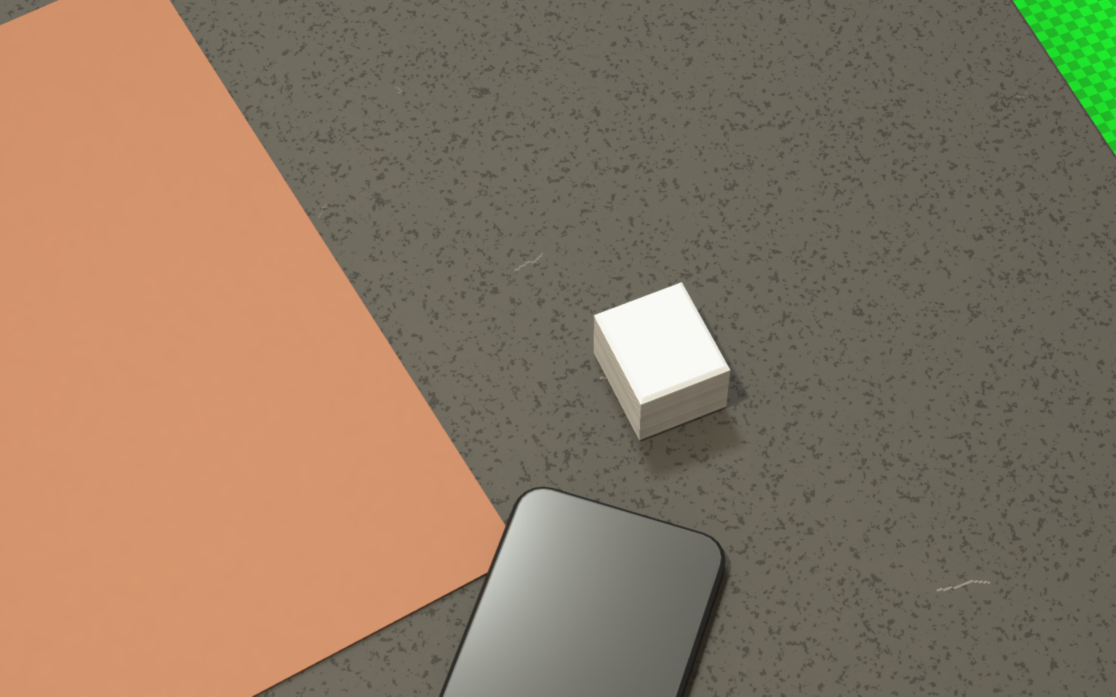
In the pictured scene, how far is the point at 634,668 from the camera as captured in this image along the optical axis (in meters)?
0.706

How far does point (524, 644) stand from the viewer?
0.711 metres

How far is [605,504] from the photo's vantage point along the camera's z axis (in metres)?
0.737

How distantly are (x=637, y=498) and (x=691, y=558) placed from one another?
0.031 meters

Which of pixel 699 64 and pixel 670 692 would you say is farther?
pixel 699 64

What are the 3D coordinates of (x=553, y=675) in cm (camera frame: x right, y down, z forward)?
(-0.1, 10.0, 70.5)

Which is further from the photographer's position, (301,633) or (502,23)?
(502,23)

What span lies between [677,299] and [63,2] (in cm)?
26.6

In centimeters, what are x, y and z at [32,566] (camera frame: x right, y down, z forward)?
(-16.6, 6.9, 73.3)

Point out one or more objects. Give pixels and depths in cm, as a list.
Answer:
- block (661, 361): 74.1 cm

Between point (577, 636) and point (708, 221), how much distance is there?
0.544ft

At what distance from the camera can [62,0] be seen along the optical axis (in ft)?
2.796

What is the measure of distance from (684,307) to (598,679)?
127 millimetres

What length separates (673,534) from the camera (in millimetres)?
730

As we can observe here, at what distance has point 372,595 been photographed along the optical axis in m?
0.727

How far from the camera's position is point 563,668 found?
2.318 ft

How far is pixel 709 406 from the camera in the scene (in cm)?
75.6

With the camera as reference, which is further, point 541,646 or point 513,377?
point 513,377
